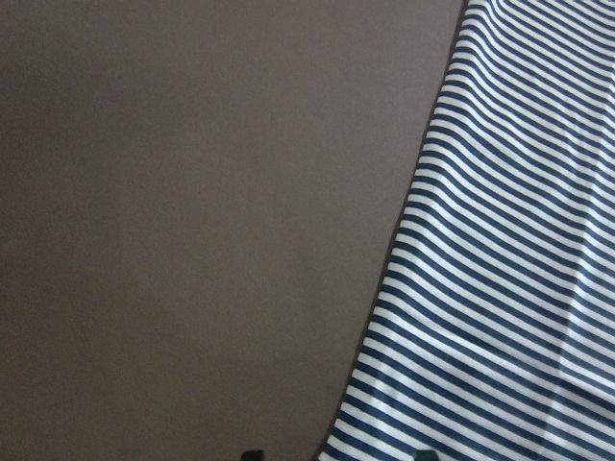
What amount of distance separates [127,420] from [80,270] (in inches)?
2.18

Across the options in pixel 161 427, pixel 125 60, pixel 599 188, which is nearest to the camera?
pixel 161 427

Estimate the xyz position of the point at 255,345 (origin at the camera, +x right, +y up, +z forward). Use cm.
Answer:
(-2.0, -4.2, 16.6)

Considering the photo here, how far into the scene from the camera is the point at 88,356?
156 mm

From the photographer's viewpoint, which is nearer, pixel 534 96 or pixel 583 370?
pixel 583 370

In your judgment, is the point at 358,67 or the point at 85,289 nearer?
the point at 85,289

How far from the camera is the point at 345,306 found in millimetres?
176

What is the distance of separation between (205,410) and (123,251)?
0.065 meters

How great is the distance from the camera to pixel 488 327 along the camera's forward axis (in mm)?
184

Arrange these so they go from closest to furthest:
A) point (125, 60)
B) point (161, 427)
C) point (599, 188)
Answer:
point (161, 427), point (125, 60), point (599, 188)

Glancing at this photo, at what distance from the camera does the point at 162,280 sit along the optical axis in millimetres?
165

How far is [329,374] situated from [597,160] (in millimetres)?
165

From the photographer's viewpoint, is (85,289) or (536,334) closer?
(85,289)

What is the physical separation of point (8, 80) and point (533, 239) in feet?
0.746

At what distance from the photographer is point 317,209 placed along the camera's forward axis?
0.182 meters

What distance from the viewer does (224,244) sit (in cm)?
17.2

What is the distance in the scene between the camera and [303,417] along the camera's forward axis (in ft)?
0.535

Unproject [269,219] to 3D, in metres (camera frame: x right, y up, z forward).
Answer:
(-0.015, 0.005, 0.178)

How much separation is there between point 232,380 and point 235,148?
9.0cm

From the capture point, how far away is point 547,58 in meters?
0.225

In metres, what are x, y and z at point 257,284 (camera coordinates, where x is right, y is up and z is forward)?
(-0.020, -0.020, 0.171)

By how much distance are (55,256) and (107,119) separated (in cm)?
5.7

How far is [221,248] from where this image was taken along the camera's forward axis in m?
0.172
